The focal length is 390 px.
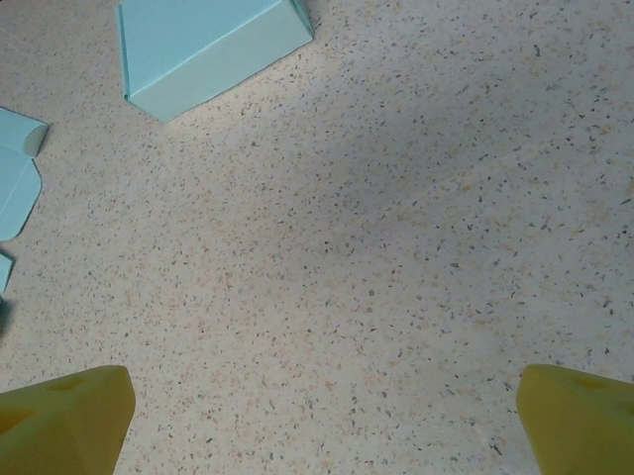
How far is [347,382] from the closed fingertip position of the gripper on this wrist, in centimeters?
14.3

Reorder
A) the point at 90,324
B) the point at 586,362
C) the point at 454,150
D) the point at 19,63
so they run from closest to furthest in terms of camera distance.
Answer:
1. the point at 586,362
2. the point at 454,150
3. the point at 90,324
4. the point at 19,63

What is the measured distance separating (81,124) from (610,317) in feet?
1.507

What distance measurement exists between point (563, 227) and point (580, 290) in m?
0.033

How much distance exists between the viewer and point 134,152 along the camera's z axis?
1.139 feet

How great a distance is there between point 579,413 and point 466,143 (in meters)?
0.182

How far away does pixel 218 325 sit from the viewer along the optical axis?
0.273 m

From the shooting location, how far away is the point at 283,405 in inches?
9.47

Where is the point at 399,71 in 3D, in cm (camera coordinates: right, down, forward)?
(5.3, -11.2, 25.4)

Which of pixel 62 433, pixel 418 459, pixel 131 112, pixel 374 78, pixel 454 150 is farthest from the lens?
pixel 131 112

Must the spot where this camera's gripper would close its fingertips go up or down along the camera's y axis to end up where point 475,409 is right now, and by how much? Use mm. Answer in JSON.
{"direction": "down", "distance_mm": 51}

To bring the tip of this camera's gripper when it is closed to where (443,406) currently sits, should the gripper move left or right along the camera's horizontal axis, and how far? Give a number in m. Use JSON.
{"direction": "right", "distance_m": 0.064}

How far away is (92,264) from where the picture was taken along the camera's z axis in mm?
341

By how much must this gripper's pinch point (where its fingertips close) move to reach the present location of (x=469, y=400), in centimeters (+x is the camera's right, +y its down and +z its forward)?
(7.6, 4.7, 10.6)

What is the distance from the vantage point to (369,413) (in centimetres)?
21.8

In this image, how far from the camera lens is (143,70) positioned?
29.9 cm

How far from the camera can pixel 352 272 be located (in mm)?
239

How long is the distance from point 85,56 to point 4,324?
287 millimetres

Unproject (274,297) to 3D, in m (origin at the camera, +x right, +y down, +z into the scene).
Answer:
(-0.029, 0.037, 0.258)

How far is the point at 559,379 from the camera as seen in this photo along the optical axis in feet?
0.261

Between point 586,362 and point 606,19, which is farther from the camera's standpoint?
point 606,19

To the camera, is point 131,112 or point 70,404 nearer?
point 70,404

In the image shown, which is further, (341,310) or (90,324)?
(90,324)

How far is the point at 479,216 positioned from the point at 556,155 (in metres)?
0.050

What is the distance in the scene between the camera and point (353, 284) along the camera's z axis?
238 mm

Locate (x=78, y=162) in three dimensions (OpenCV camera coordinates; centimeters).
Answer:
(-23.6, -7.8, 37.9)

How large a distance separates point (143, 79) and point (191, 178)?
8.3cm
